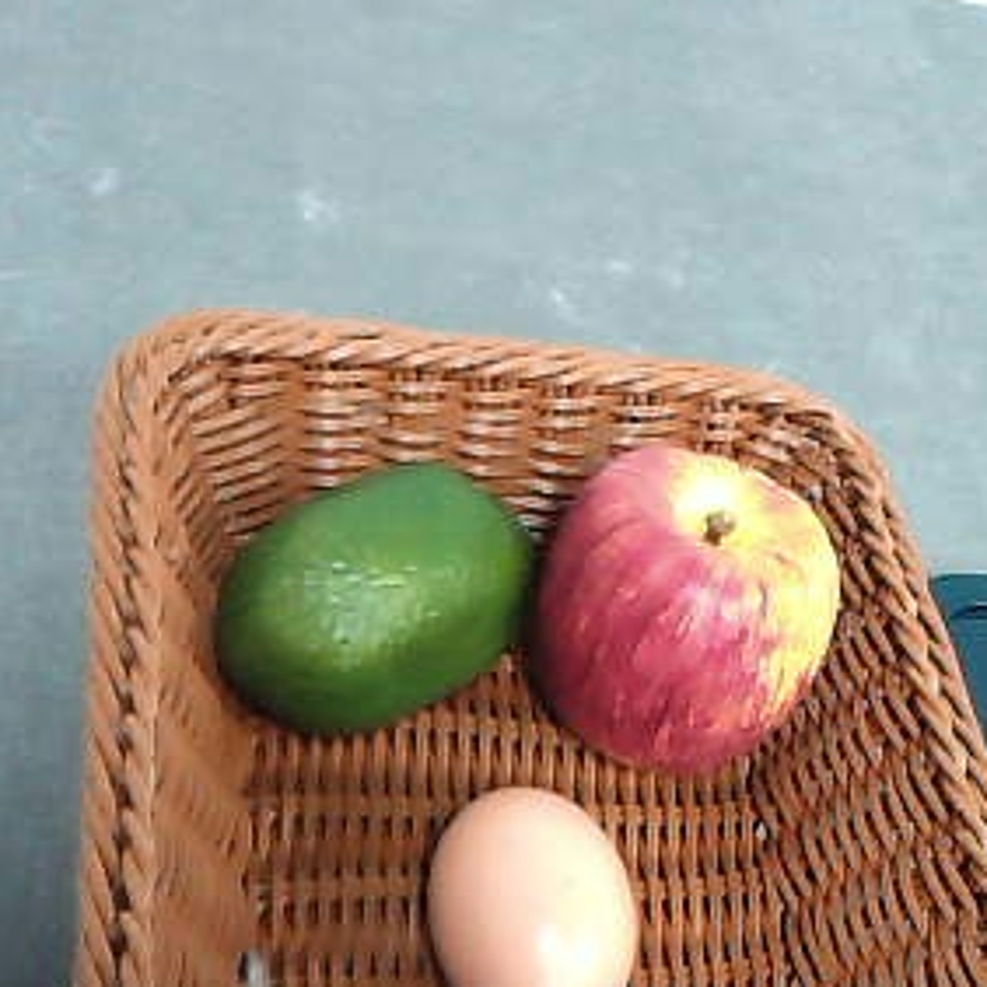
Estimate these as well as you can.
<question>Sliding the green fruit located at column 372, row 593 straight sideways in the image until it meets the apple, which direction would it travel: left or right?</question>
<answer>right</answer>
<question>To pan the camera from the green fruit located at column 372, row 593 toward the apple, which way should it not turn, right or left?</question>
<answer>left</answer>
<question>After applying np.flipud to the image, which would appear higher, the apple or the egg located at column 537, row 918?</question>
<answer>the egg</answer>
